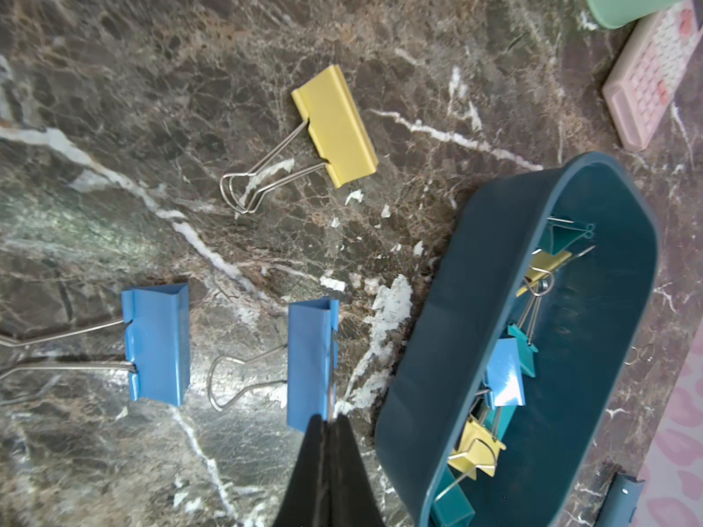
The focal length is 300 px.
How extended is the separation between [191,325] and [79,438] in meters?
0.07

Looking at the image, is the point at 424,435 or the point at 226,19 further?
the point at 424,435

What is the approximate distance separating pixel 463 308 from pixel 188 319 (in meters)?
0.15

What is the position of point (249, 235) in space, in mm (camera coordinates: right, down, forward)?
(-54, -14, 152)

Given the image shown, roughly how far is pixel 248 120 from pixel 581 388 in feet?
0.99

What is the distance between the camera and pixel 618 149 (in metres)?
0.31

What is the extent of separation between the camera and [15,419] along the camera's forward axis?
0.12 metres

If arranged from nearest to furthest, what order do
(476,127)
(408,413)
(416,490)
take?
(416,490) < (408,413) < (476,127)

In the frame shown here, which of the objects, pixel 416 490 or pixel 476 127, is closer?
pixel 416 490

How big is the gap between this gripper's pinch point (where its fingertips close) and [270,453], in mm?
114

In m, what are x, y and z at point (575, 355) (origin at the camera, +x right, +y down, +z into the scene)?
(0.184, 0.071, 0.261)

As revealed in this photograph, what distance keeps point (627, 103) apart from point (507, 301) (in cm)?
25.1

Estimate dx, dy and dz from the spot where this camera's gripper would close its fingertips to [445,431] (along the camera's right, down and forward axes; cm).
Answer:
(5.6, 3.2, 6.5)

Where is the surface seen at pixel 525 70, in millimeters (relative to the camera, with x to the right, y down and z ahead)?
(128, -134, 230)

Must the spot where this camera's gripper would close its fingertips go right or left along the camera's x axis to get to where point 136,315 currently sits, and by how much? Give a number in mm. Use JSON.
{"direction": "left", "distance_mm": 89}

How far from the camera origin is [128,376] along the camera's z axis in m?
0.13

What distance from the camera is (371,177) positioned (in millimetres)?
182

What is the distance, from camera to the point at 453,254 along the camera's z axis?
20.4 cm

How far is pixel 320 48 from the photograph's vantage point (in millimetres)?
153

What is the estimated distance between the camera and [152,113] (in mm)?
122

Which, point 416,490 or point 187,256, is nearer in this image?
point 187,256

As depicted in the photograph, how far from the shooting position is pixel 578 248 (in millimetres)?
271

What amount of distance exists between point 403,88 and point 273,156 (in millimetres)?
92

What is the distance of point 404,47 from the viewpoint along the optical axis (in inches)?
6.98

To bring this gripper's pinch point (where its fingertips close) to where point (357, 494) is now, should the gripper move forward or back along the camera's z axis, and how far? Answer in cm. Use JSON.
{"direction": "back", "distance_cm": 3.1}

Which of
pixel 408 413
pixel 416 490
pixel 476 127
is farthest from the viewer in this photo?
pixel 476 127

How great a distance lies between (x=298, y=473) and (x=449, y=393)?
0.12 metres
